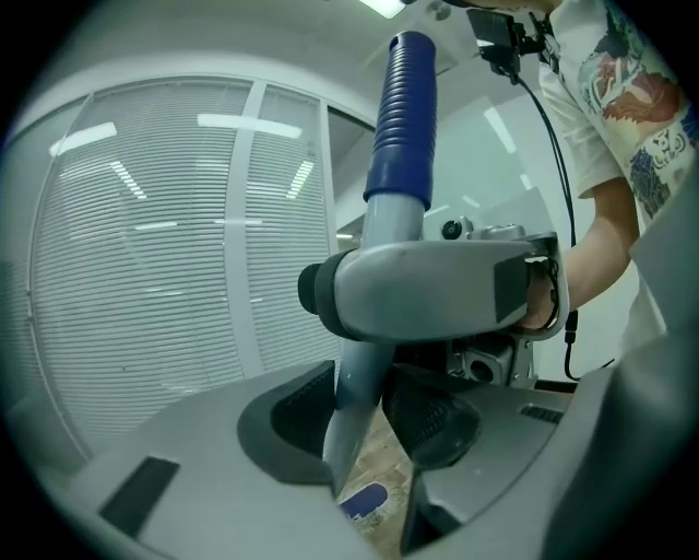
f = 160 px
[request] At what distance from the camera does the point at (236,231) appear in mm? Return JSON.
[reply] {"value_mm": 571}
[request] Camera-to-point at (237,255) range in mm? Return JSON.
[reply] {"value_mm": 573}
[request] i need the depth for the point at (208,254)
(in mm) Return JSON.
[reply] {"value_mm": 511}
